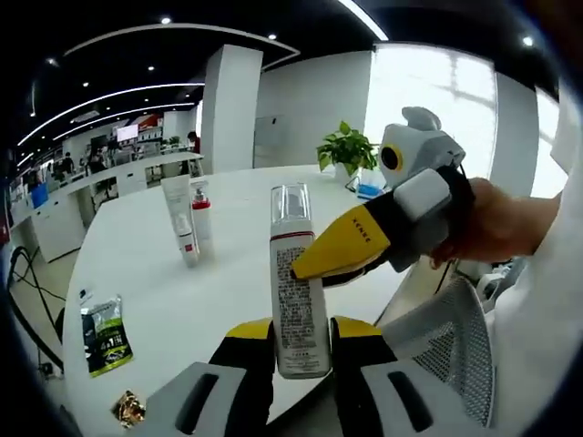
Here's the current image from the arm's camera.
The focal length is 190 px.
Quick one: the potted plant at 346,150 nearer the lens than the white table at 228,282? Nope.
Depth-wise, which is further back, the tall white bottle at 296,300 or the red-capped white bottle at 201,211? The red-capped white bottle is the farther one.
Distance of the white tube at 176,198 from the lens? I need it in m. I'd say 0.31 m.
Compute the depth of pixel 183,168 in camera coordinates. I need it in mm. Close to 3762 mm.
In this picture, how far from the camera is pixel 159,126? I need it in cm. Roughly 414 cm.
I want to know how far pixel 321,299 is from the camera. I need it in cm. Roughly 9 cm from the viewpoint.
